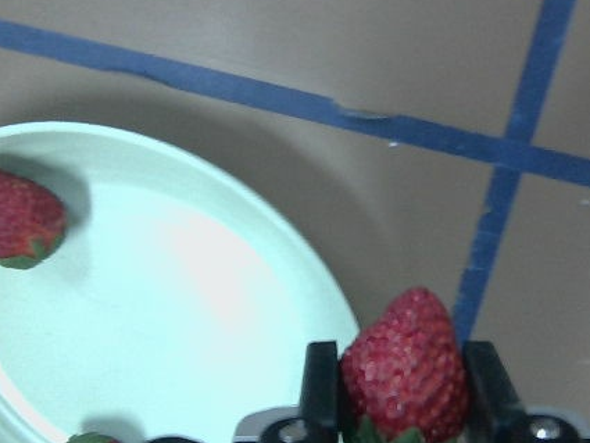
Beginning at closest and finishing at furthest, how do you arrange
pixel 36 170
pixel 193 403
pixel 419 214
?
pixel 419 214, pixel 36 170, pixel 193 403

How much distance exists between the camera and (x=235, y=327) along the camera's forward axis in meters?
0.260

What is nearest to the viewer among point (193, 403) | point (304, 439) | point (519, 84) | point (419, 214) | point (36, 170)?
point (304, 439)

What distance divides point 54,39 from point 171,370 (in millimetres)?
133

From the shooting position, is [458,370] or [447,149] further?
[447,149]

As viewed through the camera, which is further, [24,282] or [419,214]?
[24,282]

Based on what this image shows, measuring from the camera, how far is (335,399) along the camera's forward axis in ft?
0.412

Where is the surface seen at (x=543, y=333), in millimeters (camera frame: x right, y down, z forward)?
(91, 41, 232)

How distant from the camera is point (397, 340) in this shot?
0.460 ft

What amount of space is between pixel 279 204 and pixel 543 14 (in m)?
0.108

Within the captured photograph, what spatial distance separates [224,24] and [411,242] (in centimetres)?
9.7

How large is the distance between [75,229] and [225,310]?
0.210ft

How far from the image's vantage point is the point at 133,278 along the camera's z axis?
259 mm

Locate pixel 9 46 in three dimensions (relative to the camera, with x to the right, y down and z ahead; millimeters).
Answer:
(-97, -60, 232)

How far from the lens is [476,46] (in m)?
0.203

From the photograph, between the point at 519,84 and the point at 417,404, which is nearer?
the point at 417,404

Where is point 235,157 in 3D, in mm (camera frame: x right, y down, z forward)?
(-21, -22, 231)

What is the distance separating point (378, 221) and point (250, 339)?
2.90 inches

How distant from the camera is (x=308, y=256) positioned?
229 millimetres

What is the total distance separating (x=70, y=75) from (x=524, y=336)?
0.611 feet

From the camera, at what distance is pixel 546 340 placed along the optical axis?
233mm

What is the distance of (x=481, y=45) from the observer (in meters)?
0.202

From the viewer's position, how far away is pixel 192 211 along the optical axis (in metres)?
0.245
